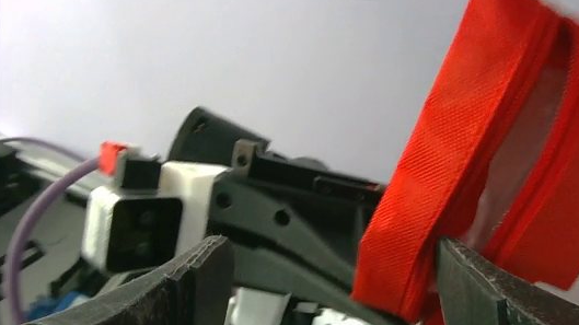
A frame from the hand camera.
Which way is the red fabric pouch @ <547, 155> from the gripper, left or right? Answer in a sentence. From the hand's current position, the red fabric pouch @ <547, 155> is to the right.
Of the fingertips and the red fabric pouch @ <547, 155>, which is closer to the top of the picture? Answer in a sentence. The red fabric pouch @ <547, 155> is closer to the top edge than the fingertips.
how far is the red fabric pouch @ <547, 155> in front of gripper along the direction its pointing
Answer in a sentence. Counting only the direction the gripper points, the red fabric pouch @ <547, 155> is ahead of the jaw tips by 0.2in.
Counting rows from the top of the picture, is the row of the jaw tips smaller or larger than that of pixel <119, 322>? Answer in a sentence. The row number is smaller for the jaw tips.
